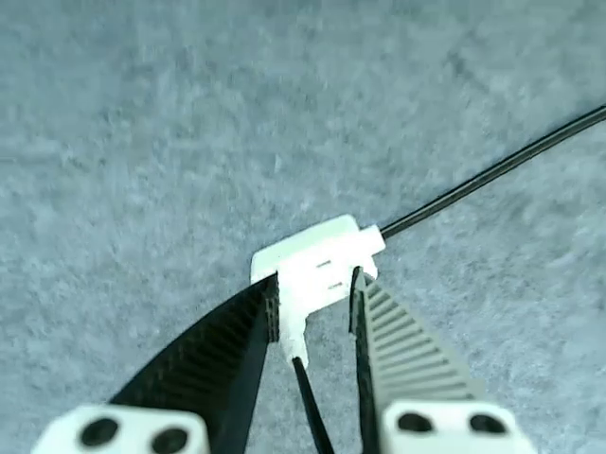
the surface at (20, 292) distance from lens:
20 centimeters
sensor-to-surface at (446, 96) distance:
17 centimeters
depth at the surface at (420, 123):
17 centimeters
